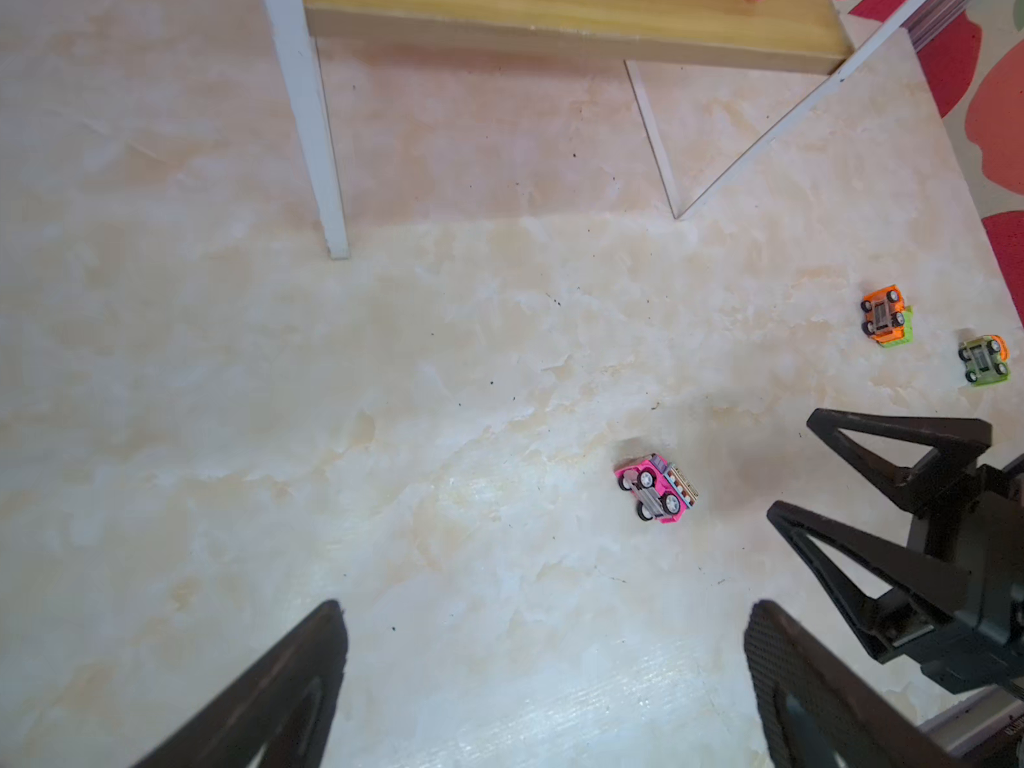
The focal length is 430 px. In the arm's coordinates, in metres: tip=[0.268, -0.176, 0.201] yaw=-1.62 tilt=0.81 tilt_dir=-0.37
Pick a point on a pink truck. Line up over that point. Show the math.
Pink truck: at (655, 482)
Spot straight below the gripper: (454, 547)
Offset right in the picture ≈ 0.129 m
Offset up in the picture ≈ 0.038 m
Picture right, in the arm's axes = (cos(yaw), sin(yaw)) = (cos(-1.62), sin(-1.62)) = (-0.049, -0.999)
Picture up, in the arm's axes = (-sin(yaw), cos(yaw)) = (0.999, -0.049)
Move = offset right × picture right + offset up × picture up = 0.129 × (-0.049, -0.999) + 0.038 × (0.999, -0.049) = (0.032, -0.131) m
New position = tip + move = (0.268, -0.176) + (0.032, -0.131) = (0.300, -0.307) m
Length of the move = √(0.032² + (-0.131)²) = 0.135 m
Lined up before the move (within 0.02 m)? 0.135 ≥ 0.02, so no
